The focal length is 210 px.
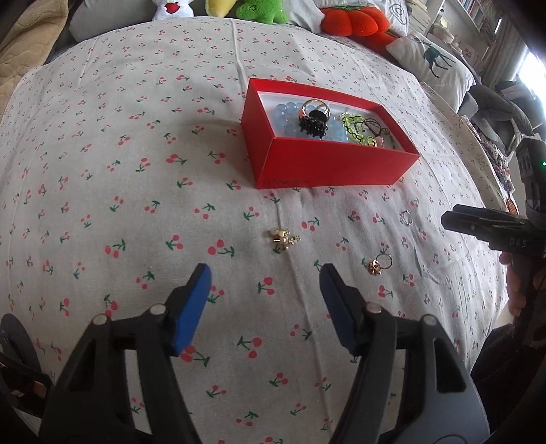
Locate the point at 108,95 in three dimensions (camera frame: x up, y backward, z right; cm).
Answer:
(16.1, -18.9, -20.9)

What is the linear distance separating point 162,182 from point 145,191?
0.01 metres

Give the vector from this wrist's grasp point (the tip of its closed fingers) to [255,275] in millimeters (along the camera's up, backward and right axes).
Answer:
(-6, -8, -5)

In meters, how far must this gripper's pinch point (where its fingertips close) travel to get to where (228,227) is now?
0.04

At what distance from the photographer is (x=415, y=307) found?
14.3 centimetres

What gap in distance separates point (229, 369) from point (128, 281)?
86 mm

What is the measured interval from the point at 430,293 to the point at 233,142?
0.25 m

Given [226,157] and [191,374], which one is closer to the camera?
[191,374]

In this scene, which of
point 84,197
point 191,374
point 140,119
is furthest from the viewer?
point 140,119

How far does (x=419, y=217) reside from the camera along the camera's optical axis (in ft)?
0.68

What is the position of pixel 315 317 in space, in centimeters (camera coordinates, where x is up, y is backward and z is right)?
(-7.0, -13.0, 3.5)

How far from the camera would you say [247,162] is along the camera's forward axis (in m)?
0.18

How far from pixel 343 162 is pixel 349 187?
4.2 cm

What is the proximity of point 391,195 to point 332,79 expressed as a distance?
10.15 inches

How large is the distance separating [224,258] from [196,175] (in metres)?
0.07

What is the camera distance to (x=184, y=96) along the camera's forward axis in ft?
0.69

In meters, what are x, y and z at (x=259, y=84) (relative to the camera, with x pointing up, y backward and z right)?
(0.125, -0.173, -0.004)

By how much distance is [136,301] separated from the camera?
0.11 metres

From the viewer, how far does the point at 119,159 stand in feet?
0.49

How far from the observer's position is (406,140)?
0.629 feet

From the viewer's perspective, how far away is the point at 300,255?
0.15m

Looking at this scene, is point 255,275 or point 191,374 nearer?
point 191,374

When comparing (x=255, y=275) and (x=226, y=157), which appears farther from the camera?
(x=226, y=157)

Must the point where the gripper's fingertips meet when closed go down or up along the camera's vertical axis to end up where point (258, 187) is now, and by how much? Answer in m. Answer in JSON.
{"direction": "up", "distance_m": 0.058}

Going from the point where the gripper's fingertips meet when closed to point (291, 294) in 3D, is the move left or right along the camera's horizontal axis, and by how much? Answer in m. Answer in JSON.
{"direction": "right", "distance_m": 0.020}

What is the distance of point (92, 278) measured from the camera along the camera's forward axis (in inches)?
4.21

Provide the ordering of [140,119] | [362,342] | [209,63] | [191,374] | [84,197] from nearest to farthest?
[362,342], [191,374], [84,197], [140,119], [209,63]
